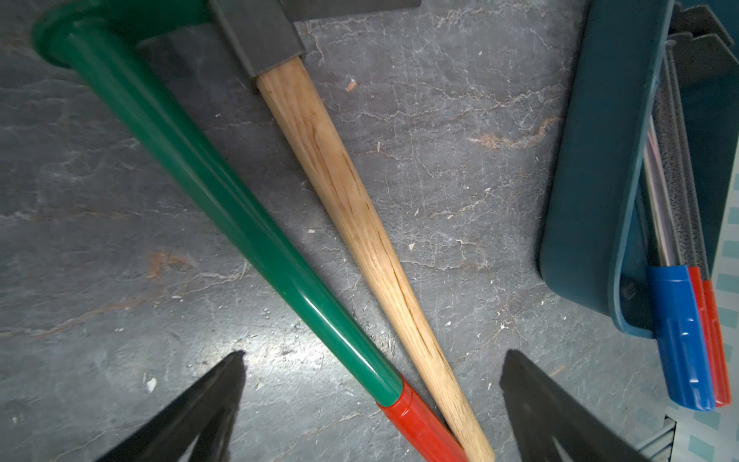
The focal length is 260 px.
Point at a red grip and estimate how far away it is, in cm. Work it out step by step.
Location: (419, 426)
Edges: (409, 441), (437, 417)
Span in the image = sqrt((437 - 409)**2 + (441 - 417)**2) = 37 px
Actual span ~ 2.5 cm
Distance from the camera = focal length * actual span / span in the image = 260 * 2.5 / 37 = 17.6 cm
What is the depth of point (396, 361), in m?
0.199
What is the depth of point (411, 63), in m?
0.183
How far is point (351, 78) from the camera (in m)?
0.164
